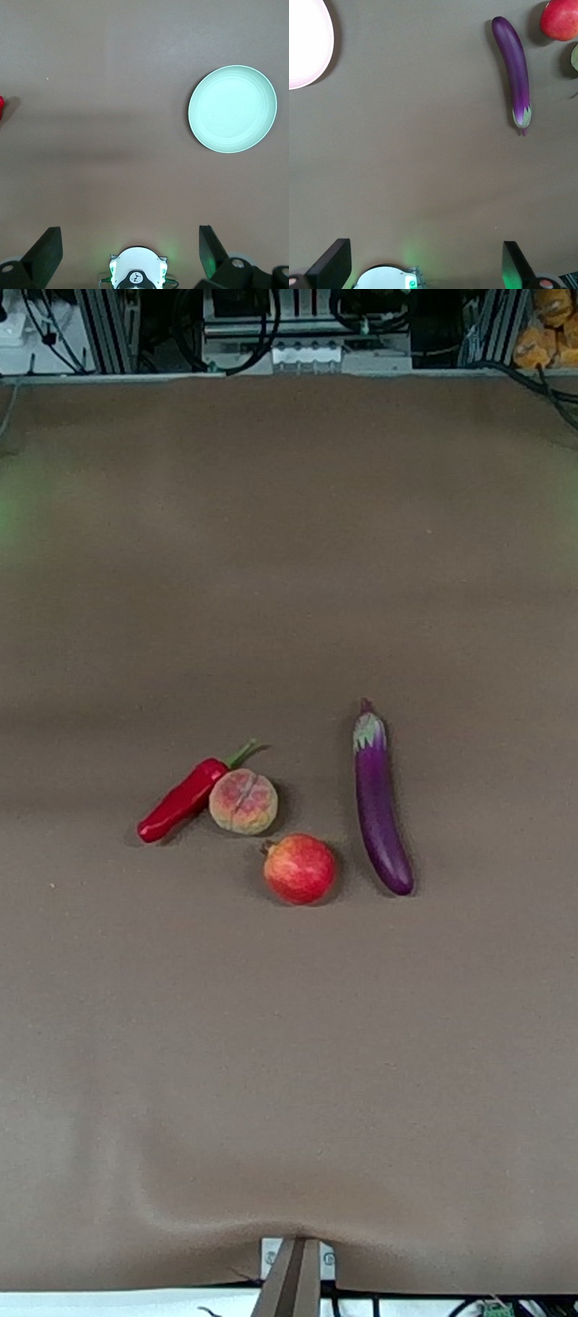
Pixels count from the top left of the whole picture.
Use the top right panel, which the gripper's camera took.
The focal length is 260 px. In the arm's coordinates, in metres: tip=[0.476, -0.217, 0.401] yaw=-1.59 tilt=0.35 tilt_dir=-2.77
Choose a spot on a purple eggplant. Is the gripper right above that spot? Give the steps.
Purple eggplant: at (514, 68)
Spot straight below the gripper: (411, 111)
Error right in the picture ≈ 0.204 m
Error up in the picture ≈ 0.083 m
Picture right, in the arm's axes = (cos(yaw), sin(yaw)) = (cos(-1.59), sin(-1.59)) = (-0.019, -1.000)
Picture up, in the arm's axes = (-sin(yaw), cos(yaw)) = (1.000, -0.019)
Move = error right × picture right + error up × picture up = 0.204 × (-0.019, -1.000) + 0.083 × (1.000, -0.019) = (0.079, -0.206) m
New position = tip + move = (0.476, -0.217) + (0.079, -0.206) = (0.555, -0.423) m
Length of the move = √(0.079² + (-0.206)²) = 0.221 m
Lined up (within 0.02 m)? 0.221 ≥ 0.02, so no
